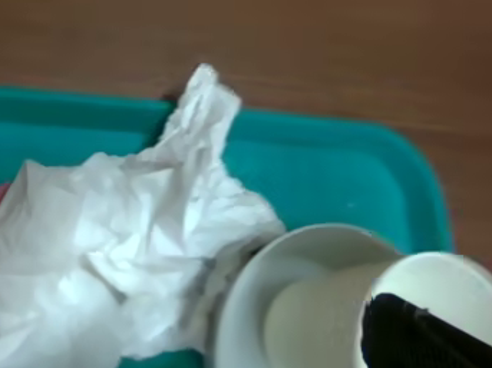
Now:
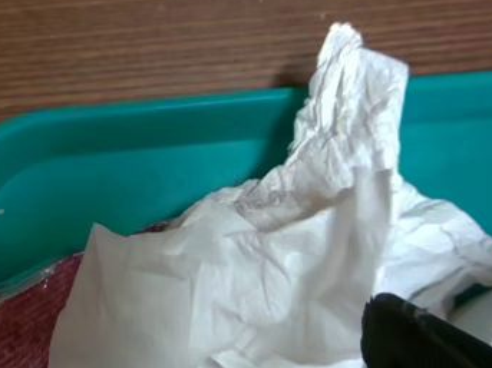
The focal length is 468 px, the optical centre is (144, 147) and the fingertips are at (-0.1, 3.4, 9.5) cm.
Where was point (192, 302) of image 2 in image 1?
[80, 212]
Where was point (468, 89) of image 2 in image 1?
[282, 124]
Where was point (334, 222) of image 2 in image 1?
[172, 176]
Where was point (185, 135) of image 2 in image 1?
[94, 122]
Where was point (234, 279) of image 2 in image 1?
[108, 204]
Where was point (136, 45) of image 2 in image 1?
[69, 54]
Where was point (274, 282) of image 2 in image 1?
[133, 210]
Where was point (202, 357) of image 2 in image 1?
[80, 251]
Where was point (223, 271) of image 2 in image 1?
[102, 197]
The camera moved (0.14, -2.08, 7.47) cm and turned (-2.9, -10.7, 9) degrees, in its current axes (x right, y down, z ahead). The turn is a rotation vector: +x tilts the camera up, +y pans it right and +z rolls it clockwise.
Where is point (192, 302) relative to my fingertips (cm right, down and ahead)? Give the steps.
Match in image 1: (80, 212)
Lens distortion: small
With the camera's turn undone = (80, 212) rotated by (2.9, 10.7, -9) degrees = (177, 190)
Disparity in y = 190 - 302 = -112 px
Pixels from centre = 190 - 147 = 43 px
Depth = (focal length · move down - pixels from centre · move ahead) / disparity = (468 · (-2.08) - 43 · 7.47) / (-112) = (-973.44 - 321.21) / (-112) = -1294.65 / (-112) = 11.6 cm
Right of the camera = (x - centre x) · depth / focal length = (192 - 144) · 11.6 / 468 = 1.2 cm
Down from the camera = (y - centre y) · depth / focal length = (302 - 147) · 11.6 / 468 = 3.8 cm
Offset = (right, down, depth) - fingertips = (1.2, 3.8, 11.6) - (-0.1, 3.4, 9.5) = (1.3, 0.4, 2.1) cm
Would closing now pinch that exact spot? no
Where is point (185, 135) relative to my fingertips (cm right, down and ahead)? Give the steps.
Match in image 1: (94, 122)
Lens distortion: small
With the camera's turn undone = (94, 122) rotated by (2.9, 10.7, -9) degrees = (176, 100)
Disparity in y = 100 - 135 = -35 px
Pixels from centre = 100 - 147 = -47 px
Depth = (focal length · move down - pixels from centre · move ahead) / disparity = (468 · (-2.08) - (-47) · 7.47) / (-35) = (-973.44 - (-351.09)) / (-35) = -622.35 / (-35) = 17.8 cm
Right of the camera = (x - centre x) · depth / focal length = (185 - 144) · 17.8 / 468 = 1.6 cm
Down from the camera = (y - centre y) · depth / focal length = (135 - 147) · 17.8 / 468 = -0.5 cm
Offset = (right, down, depth) - fingertips = (1.6, -0.5, 17.8) - (-0.1, 3.4, 9.5) = (1.7, -3.9, 8.3) cm
Would closing now pinch that exact spot? no
